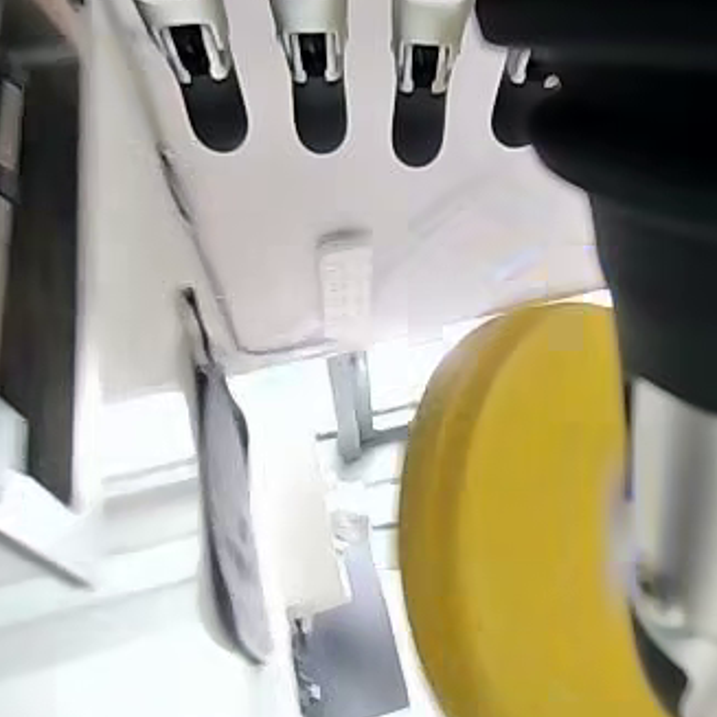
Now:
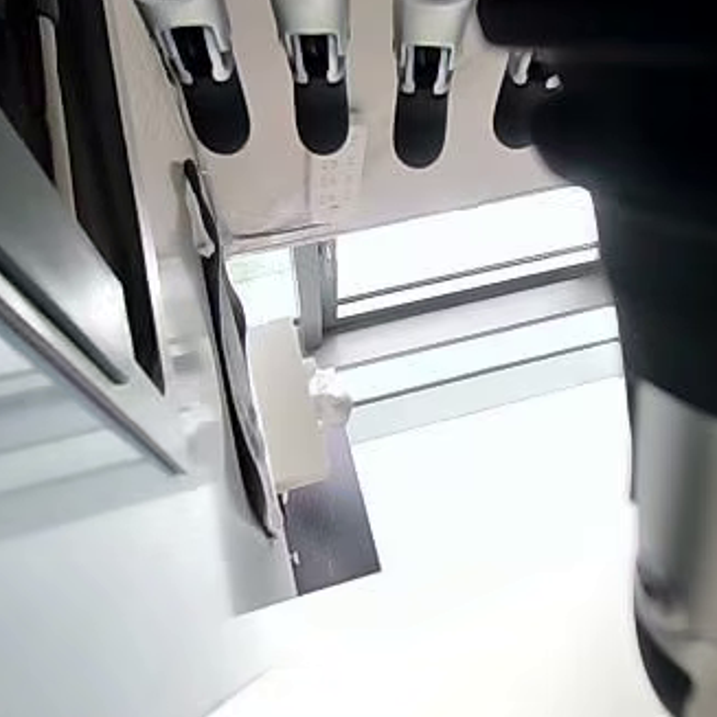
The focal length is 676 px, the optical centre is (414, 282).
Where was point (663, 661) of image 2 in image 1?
on the gripper
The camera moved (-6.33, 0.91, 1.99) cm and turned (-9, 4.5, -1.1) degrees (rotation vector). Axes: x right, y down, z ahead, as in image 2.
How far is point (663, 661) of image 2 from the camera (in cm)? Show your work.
Same point in image 1: it moves with the camera, so can't triangulate
Depth: about 8.7 cm
